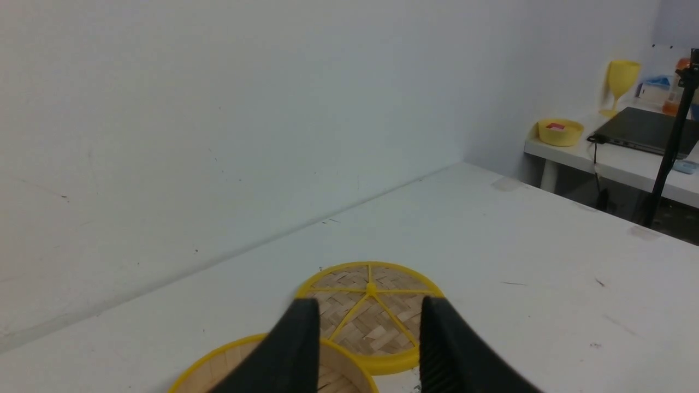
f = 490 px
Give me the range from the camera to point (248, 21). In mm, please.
702 mm
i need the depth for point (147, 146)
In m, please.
0.679 m
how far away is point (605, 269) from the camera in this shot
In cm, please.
80.5 cm
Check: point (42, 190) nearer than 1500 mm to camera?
yep
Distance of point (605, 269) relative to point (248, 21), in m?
0.676 m
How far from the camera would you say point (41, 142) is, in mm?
594 mm
